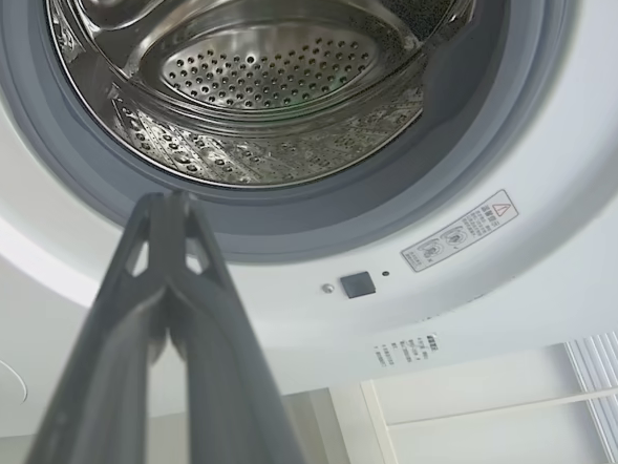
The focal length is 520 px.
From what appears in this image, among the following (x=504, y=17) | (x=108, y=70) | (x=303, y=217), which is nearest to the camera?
(x=504, y=17)

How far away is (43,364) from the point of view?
0.469m

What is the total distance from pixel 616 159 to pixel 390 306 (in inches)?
7.11

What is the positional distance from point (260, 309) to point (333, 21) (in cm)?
43.1

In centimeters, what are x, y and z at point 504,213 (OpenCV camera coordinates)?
(13.0, -1.4, 39.7)

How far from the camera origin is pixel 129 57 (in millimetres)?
684

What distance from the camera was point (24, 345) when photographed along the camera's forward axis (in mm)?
449

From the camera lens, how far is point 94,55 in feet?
2.128

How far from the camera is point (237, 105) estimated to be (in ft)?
2.498

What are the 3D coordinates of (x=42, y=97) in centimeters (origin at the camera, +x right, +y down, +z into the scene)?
(-18.0, -9.1, 31.8)

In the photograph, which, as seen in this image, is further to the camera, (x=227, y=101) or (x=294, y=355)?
(x=227, y=101)

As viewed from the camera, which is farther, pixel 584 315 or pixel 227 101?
pixel 227 101

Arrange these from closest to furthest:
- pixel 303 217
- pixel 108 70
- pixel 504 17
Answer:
pixel 504 17, pixel 303 217, pixel 108 70

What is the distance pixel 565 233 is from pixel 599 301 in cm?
7.0

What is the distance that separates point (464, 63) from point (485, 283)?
15.9 centimetres

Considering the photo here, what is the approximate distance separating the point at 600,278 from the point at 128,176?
346 millimetres

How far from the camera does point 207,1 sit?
656 millimetres

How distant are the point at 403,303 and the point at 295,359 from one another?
0.101m

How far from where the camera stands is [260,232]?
0.405 metres

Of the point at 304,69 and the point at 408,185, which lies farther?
the point at 304,69

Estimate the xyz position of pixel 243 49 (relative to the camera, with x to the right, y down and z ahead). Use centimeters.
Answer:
(-8.8, -25.5, 70.8)

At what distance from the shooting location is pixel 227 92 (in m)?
0.746

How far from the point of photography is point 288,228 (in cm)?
40.8
